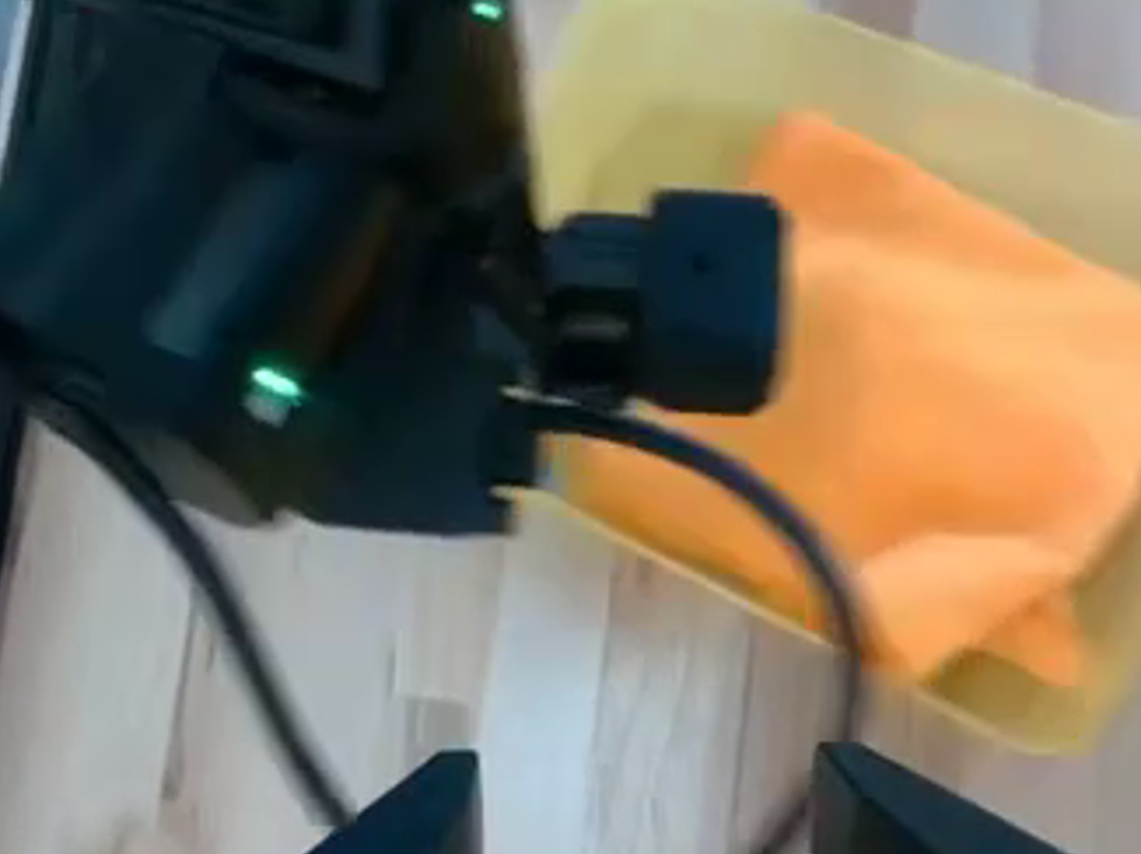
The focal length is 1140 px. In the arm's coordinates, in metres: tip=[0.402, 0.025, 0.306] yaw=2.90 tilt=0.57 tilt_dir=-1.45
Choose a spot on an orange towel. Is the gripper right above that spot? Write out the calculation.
Orange towel: pixel (995, 376)
Going straight down, the gripper lands at: (766, 806)
Gap right in the picture ≈ 0.083 m
Gap up in the picture ≈ 0.141 m
Picture right, in the arm's axes = (cos(yaw), sin(yaw)) = (cos(2.90), sin(2.90)) = (-0.971, 0.239)
Picture up, in the arm's axes = (-sin(yaw), cos(yaw)) = (-0.239, -0.971)
Move = gap right · picture right + gap up · picture up = 0.083 · (-0.971, 0.239) + 0.141 · (-0.239, -0.971) = (-0.114, -0.117) m
Goal = tip + move = (0.402, 0.025) + (-0.114, -0.117) = (0.288, -0.092) m
Distance to move = √((-0.114)² + (-0.117)²) = 0.163 m
Lined up (within 0.02 m)? 0.163 ≥ 0.02, so no
